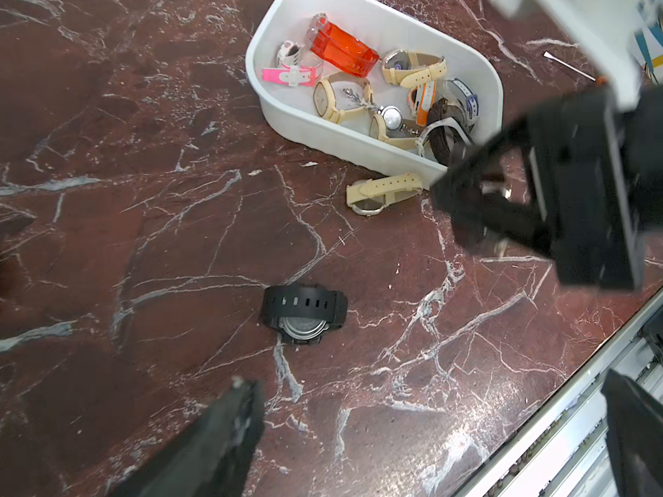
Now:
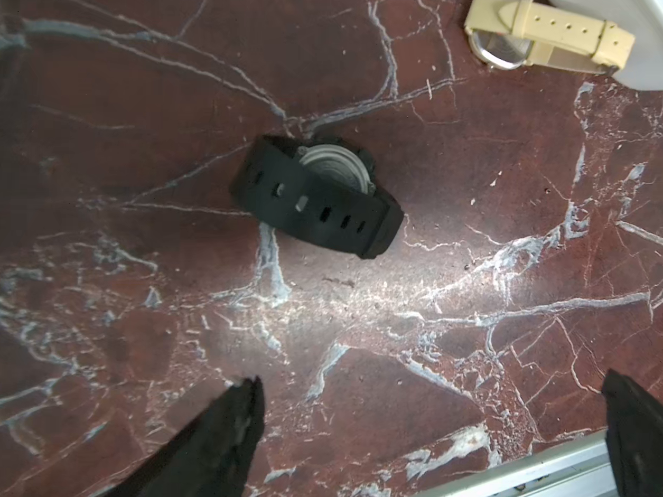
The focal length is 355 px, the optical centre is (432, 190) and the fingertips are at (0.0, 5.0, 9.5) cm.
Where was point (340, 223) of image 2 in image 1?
[315, 305]
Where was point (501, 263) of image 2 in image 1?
[422, 314]
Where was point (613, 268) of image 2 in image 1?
[492, 287]
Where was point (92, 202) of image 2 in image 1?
[178, 381]
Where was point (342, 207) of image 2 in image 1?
[313, 296]
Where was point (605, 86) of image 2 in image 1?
[432, 197]
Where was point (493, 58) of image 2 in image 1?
[369, 211]
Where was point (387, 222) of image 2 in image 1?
[338, 301]
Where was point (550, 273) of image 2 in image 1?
[456, 307]
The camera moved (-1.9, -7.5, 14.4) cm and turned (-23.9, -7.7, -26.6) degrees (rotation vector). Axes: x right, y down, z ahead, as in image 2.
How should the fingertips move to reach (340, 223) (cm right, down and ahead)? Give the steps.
In image 1: (315, 305)
Lens distortion: small, but non-square pixels can throw off triangulation
Depth by eye ≈ 11.4 cm
Right of the camera = (x − centre x) × depth ÷ focal length = (340 − 432) × 11.4 ÷ 355 = -3.0 cm
Down from the camera = (y − centre y) × depth ÷ focal length = (223 − 190) × 11.4 ÷ 355 = 1.1 cm
From the fingertips = (right, down, depth) − fingertips = (-3.0, 1.1, 11.4) − (0.0, 5.0, 9.5) = (-3.0, -3.9, 1.9) cm
Between the fingers? no
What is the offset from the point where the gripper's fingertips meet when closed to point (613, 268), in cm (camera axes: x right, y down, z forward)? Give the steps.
In image 1: (492, 287)
Lens distortion: small
Without the rotation = (492, 287) rotated by (23.9, 7.7, 26.6) degrees = (522, 169)
Disparity in y = 169 − 268 = -99 px
Pixels from centre = 169 − 190 = -21 px
Depth = (focal length × move down − pixels from centre × move ahead) ÷ disparity = (355 × (-7.5) − (-21) × 14.4) ÷ (-99) = (-2662.5 − (-302.4)) ÷ (-99) = -2360.1 ÷ (-99) = 23.8 cm
Right of the camera ≈ 12.2 cm
Down from the camera ≈ 4.9 cm
From the fingertips = (right, down, depth) − fingertips = (12.2, 4.9, 23.8) − (0.0, 5.0, 9.5) = (12.2, -0.1, 14.3) cm
Between the fingers? no
